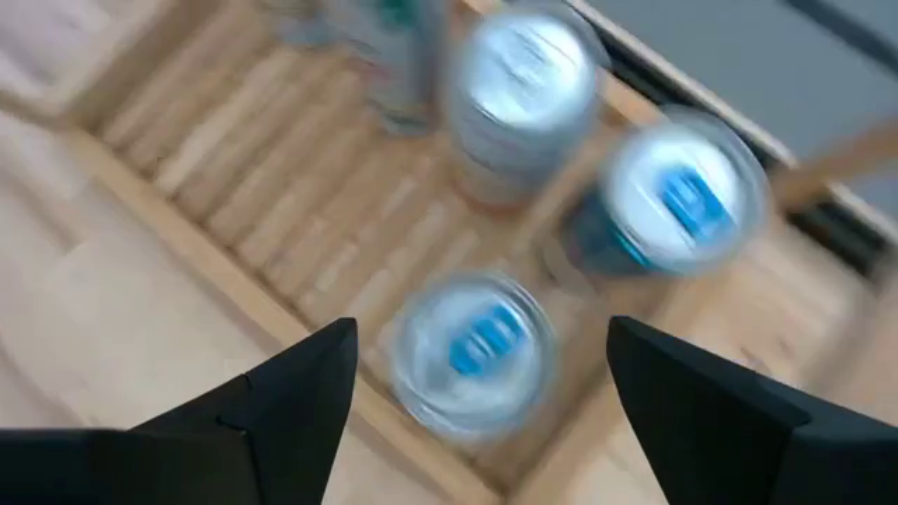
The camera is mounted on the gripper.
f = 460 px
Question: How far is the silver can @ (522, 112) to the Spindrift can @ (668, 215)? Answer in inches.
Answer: roughly 2.5 in

